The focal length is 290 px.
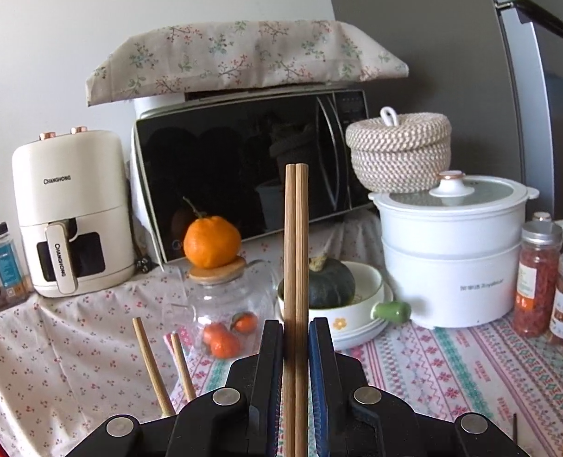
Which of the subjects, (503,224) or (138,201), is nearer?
(503,224)

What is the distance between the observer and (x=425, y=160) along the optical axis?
0.45m

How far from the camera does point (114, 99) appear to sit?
1.412 ft

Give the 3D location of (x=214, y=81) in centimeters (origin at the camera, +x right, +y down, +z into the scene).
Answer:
(-11.0, -24.0, 51.7)

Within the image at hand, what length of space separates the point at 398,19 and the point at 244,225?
64.2 centimetres

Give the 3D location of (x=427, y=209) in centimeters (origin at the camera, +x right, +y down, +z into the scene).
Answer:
(17.6, -2.3, 38.8)

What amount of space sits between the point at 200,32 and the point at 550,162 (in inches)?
26.31

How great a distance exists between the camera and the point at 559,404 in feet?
0.77

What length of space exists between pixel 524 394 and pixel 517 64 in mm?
569

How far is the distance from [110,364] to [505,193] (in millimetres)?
742

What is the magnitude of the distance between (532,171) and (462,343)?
383 mm

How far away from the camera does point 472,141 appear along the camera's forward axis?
0.64 metres

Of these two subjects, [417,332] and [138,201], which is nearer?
[417,332]

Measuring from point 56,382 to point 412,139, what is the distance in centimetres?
75.3

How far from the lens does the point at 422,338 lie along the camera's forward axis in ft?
1.41

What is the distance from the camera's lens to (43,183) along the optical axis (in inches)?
19.55

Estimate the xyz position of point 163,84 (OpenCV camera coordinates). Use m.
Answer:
(-0.181, -0.220, 0.468)

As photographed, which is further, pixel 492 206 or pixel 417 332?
pixel 417 332

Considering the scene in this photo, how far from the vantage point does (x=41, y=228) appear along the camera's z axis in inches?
19.92

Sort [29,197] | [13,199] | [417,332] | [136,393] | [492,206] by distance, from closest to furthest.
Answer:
[492,206] → [417,332] → [29,197] → [136,393] → [13,199]

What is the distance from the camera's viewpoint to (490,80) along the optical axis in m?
0.55

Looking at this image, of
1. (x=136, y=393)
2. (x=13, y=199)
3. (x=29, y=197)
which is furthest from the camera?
(x=13, y=199)

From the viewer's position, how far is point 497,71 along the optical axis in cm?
52.9
